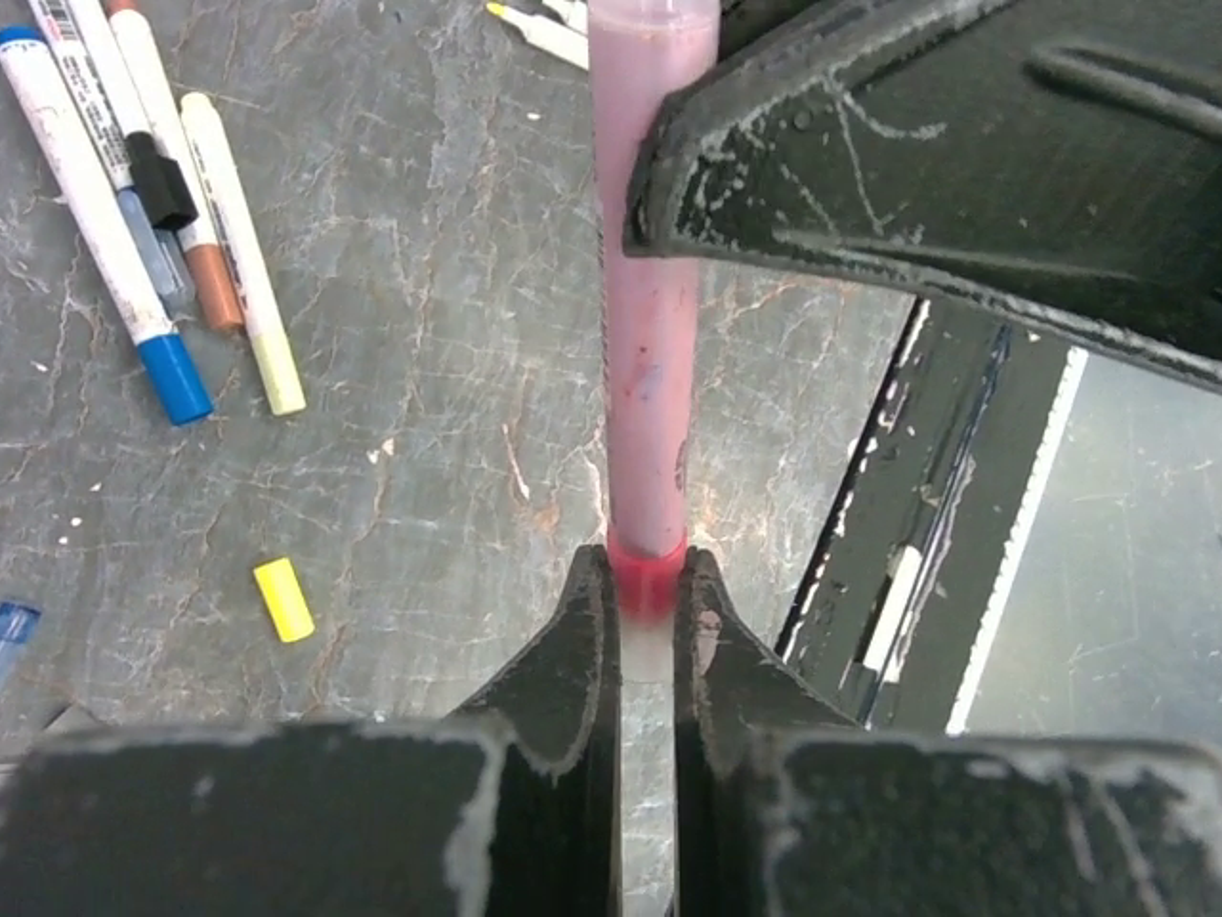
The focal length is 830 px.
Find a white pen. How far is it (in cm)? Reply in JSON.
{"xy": [201, 123], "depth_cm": 30.4}
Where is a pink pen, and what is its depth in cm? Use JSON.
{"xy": [652, 323], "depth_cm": 9.0}
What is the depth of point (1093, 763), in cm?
3.4
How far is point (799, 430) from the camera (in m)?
0.42
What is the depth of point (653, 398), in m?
0.10
